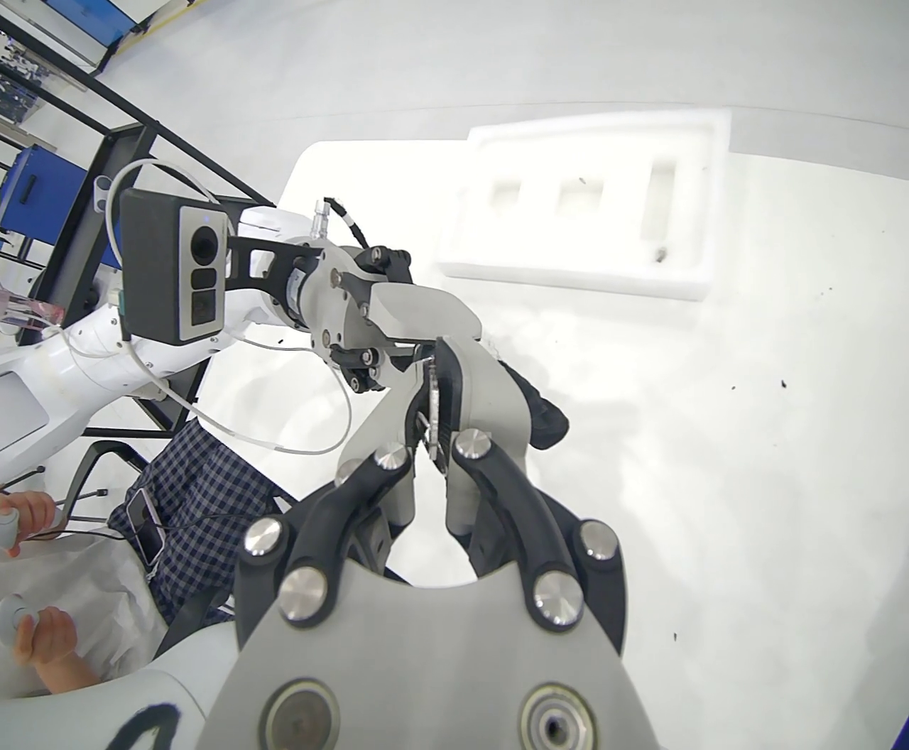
the white foam block major axis length = 12 in
